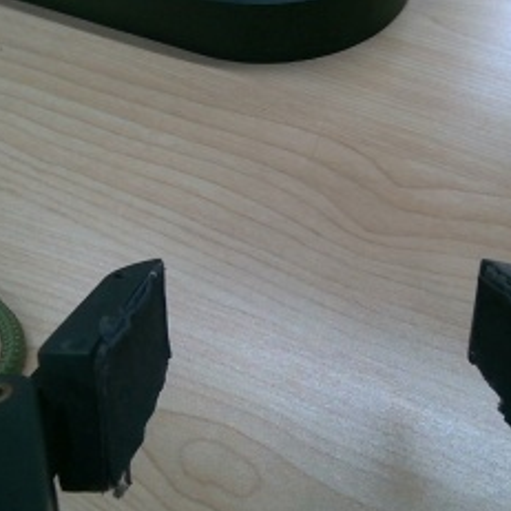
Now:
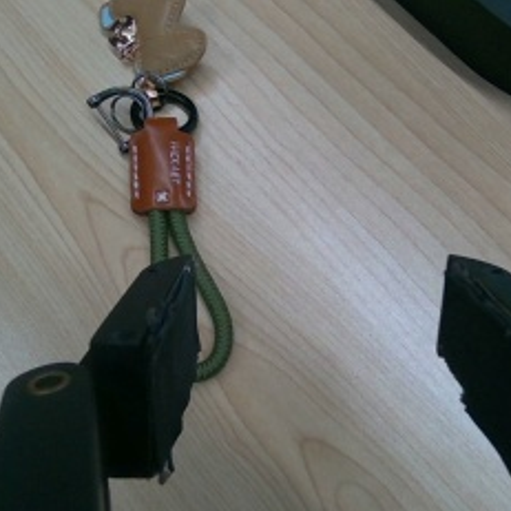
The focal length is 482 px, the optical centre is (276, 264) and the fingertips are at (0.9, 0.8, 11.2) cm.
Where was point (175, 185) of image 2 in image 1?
out of view
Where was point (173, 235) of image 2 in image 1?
out of view
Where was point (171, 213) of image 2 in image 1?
out of view
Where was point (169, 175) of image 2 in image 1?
out of view
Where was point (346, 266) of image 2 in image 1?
[135, 236]
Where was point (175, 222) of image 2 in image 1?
out of view
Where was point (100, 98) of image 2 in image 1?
out of view
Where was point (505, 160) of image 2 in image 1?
[259, 107]
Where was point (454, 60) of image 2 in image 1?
[191, 55]
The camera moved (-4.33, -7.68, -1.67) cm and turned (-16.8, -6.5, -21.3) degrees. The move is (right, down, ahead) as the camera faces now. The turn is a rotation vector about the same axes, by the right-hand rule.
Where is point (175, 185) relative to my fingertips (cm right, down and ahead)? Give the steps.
Match in image 1: out of view, so can't triangulate
Depth ≈ 18.5 cm
Right of the camera = (x - centre x) · depth / focal length = (175 - 276) · 18.5 / 482 = -3.9 cm
Down from the camera = (y - centre y) · depth / focal length = (185 - 264) · 18.5 / 482 = -3.0 cm
Offset = (right, down, depth) - fingertips = (-3.9, -3.0, 18.5) - (0.9, 0.8, 11.2) = (-4.8, -3.8, 7.3) cm
Is that point where the fingertips would close? no
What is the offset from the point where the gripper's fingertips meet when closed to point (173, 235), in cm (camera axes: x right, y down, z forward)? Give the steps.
Match in image 1: out of view, so can't triangulate
Depth ≈ 18.5 cm
Right of the camera = (x - centre x) · depth / focal length = (173 - 276) · 18.5 / 482 = -4.0 cm
Down from the camera = (y - centre y) · depth / focal length = (235 - 264) · 18.5 / 482 = -1.1 cm
Offset = (right, down, depth) - fingertips = (-4.0, -1.1, 18.5) - (0.9, 0.8, 11.2) = (-4.9, -1.9, 7.3) cm
Is that point where the fingertips would close? no
